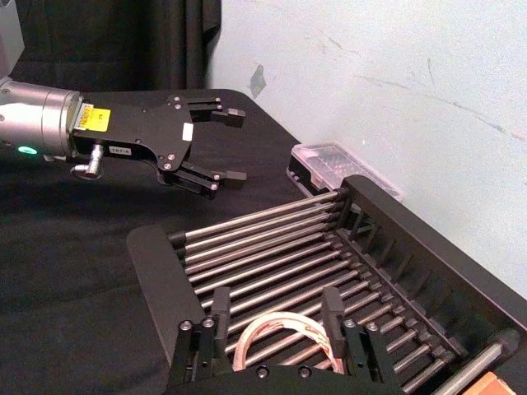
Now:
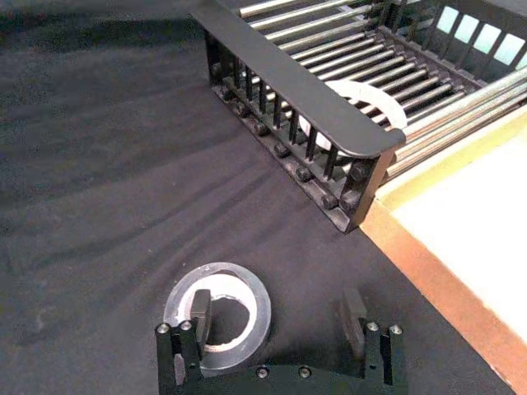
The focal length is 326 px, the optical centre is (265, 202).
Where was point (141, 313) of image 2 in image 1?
out of view
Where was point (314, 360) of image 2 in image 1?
out of view
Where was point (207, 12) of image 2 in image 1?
[144, 249]
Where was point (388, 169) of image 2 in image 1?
out of view
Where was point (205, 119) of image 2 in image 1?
[129, 343]
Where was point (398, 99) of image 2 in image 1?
hidden
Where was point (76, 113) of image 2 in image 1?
out of view
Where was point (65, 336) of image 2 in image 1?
out of view
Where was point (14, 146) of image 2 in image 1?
out of view
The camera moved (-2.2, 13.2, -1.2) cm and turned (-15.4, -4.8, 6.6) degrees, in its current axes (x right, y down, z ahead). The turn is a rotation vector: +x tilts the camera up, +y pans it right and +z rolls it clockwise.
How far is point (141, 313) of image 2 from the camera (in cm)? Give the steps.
In image 1: out of view, so can't triangulate
Estimated depth ≈ 20.1 cm
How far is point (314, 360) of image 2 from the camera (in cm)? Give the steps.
In image 1: out of view, so can't triangulate
Estimated depth ≈ 18.5 cm
